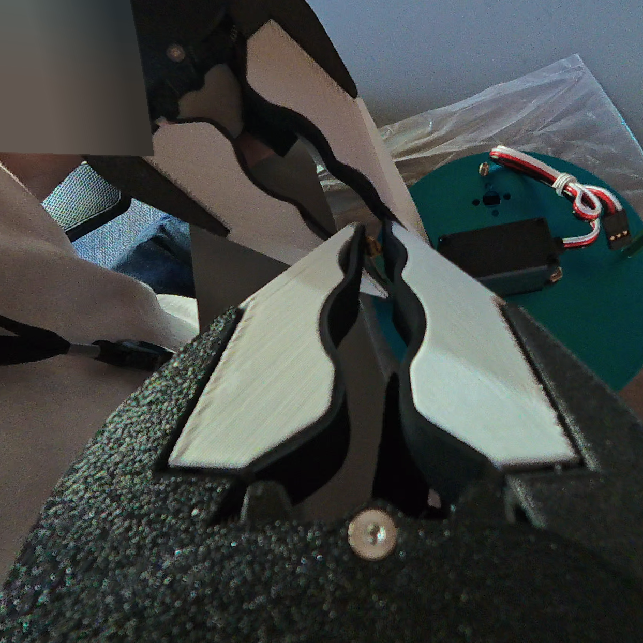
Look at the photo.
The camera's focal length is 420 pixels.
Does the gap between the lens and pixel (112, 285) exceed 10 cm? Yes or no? Yes.
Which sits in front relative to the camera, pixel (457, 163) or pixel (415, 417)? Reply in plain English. Going with pixel (415, 417).
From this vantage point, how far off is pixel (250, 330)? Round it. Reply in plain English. It's about 9 cm away.
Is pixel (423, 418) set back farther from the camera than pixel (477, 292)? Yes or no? No.
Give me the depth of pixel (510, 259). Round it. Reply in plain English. Roughly 14 cm.
